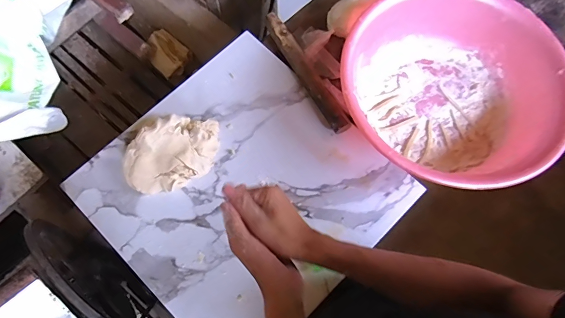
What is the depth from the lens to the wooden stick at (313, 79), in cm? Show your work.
Opposite edges: (267, 15), (343, 129)
True size across the view ≈ 28.1 cm
Size in pixels = √((343 - 267)² + (129 - 15)²) = 137 px
Focal length ≈ 380 px
Depth = focal length × true size / size in pixels = 380 × 28.1 / 137 = 77.9 cm
